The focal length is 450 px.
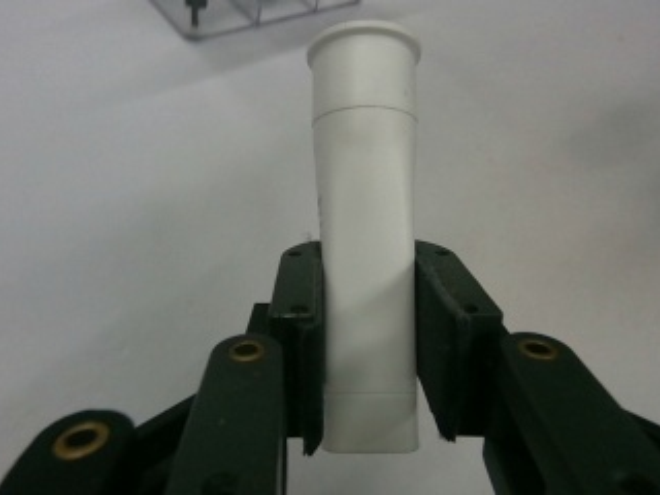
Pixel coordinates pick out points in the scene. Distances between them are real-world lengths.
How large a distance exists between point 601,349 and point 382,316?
142mm

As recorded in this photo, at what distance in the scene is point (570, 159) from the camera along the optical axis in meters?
0.244

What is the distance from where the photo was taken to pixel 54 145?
0.582 ft

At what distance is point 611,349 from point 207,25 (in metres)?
0.246

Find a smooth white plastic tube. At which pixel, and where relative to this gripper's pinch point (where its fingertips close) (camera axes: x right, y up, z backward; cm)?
(366, 207), offset (-0.3, 1.4, 3.0)

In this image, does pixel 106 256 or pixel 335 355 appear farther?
pixel 106 256

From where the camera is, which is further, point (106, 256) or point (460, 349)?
point (106, 256)

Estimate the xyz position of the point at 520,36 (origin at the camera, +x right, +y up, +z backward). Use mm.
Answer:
(134, 148, -312)

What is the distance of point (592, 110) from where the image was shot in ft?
0.911

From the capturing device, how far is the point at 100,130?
7.35 inches

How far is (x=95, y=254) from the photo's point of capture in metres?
0.155

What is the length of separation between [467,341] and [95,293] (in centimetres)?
12.8

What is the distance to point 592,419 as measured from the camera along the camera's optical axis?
49mm

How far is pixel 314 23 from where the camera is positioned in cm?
26.6

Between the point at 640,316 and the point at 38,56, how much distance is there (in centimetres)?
29.4

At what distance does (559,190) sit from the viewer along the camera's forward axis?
8.96 inches

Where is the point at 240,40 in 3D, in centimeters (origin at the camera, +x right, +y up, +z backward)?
(-4.9, 11.3, -24.2)

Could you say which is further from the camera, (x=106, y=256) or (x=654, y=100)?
(x=654, y=100)
